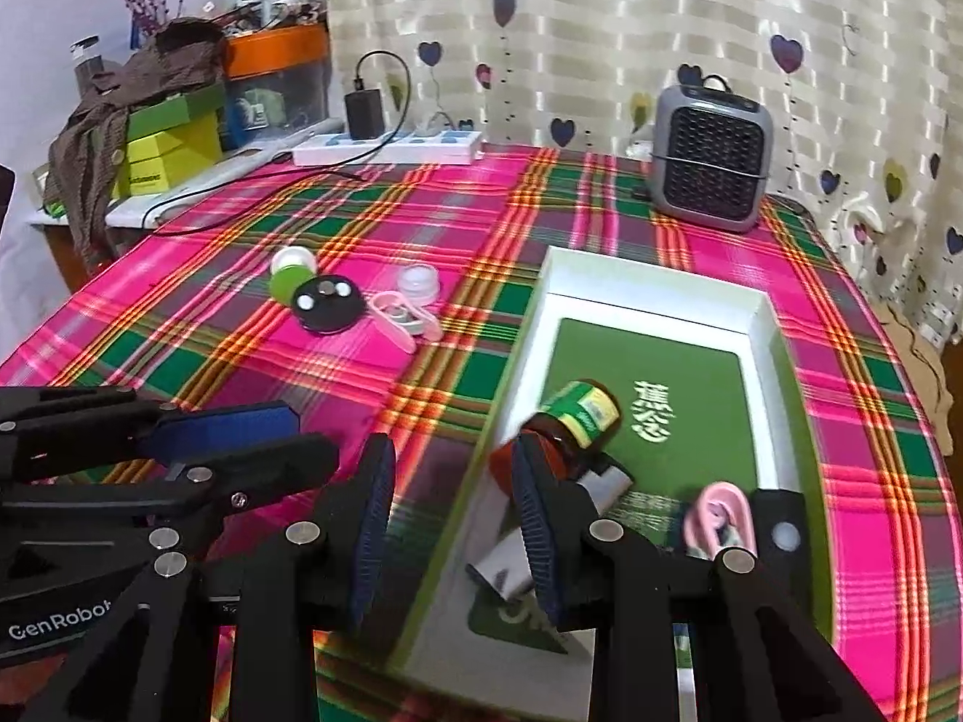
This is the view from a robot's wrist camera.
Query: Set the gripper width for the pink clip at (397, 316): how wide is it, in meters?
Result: Approximately 0.026 m.
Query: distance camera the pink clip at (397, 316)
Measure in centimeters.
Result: It's roughly 26.9 cm from the lens.
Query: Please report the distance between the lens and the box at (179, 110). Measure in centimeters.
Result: It's 51.3 cm away.
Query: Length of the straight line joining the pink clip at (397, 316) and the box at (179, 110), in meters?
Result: approx 0.545 m
